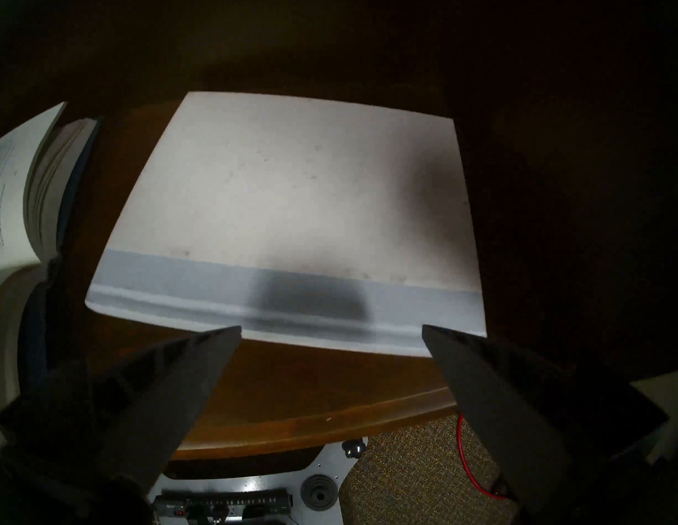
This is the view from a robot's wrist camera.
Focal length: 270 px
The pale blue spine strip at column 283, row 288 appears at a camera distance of 151mm.
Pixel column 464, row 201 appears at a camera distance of 187mm.
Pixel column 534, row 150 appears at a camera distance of 164mm.
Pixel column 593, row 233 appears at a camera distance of 130mm.
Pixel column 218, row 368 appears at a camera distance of 94mm.
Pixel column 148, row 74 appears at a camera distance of 201mm.
